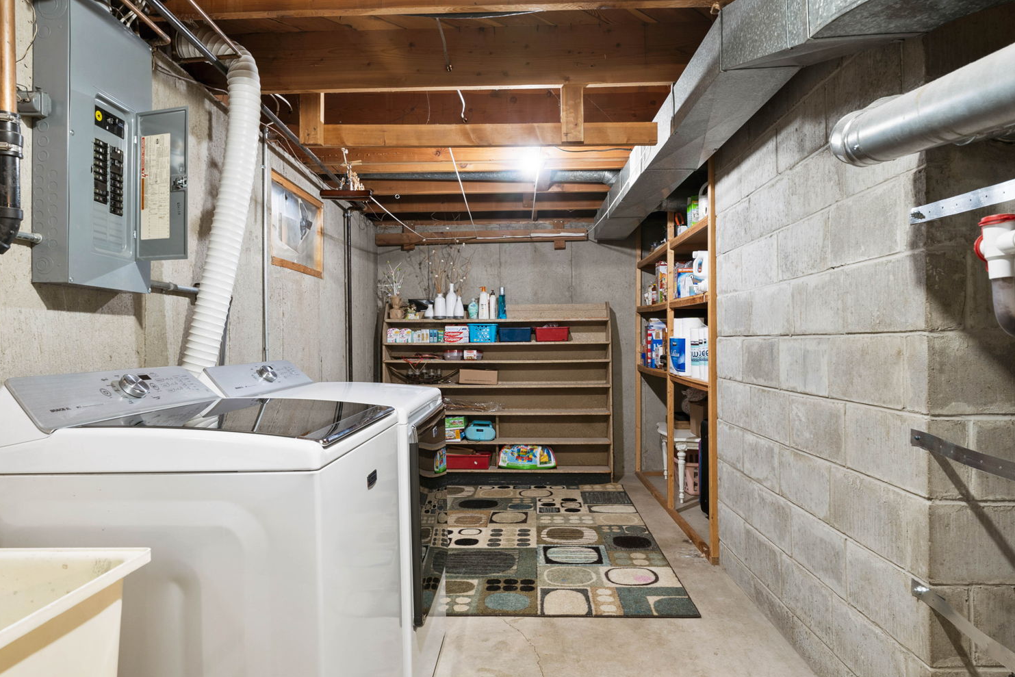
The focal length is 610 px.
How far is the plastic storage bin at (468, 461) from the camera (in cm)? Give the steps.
Opposite edges: (446, 460), (490, 462)
True span ≈ 35.7 cm
Span in pixels = √((490 - 446)² + (462 - 460)²) = 44 px
Depth = focal length × true span / span in pixels = 610 × 35.7 / 44 = 494.9 cm
